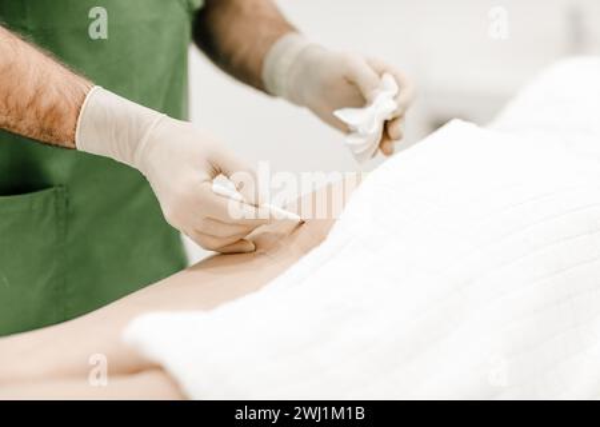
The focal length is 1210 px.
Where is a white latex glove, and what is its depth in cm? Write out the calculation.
Position in the image: (175, 168)
Endpoints: (86, 99), (252, 230)
Size in pixels = √((252 - 86)² + (230 - 99)²) = 211 px
Real size ≈ 21.0 cm
Distance from the camera = focal length · real size / size in pixels = 1210 · 21.0 / 211 = 120.4 cm
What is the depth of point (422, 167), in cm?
112.6
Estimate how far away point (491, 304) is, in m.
1.005
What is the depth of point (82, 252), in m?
1.412
